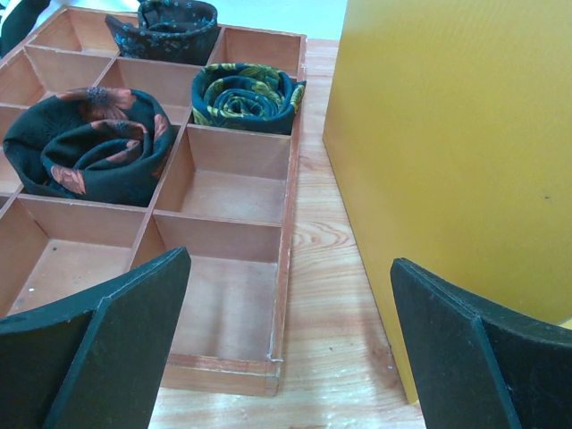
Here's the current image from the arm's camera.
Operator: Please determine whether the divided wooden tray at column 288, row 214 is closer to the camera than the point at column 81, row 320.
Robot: No
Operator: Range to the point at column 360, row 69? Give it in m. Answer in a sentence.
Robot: Relative to the camera, the point at column 360, row 69 sits at a depth of 0.231 m.
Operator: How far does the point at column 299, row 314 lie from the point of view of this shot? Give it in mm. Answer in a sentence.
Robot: Measured from the camera, the point at column 299, row 314 is 232 mm away.
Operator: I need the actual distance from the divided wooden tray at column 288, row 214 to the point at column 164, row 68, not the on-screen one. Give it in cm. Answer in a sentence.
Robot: The point at column 164, row 68 lies at a distance from the divided wooden tray at column 288, row 214 of about 19.9 cm.
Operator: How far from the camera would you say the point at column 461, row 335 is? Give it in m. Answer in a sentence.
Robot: The point at column 461, row 335 lies at roughly 0.088 m from the camera.
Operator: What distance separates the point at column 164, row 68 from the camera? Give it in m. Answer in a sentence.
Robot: The distance between the lens and the point at column 164, row 68 is 0.317 m.
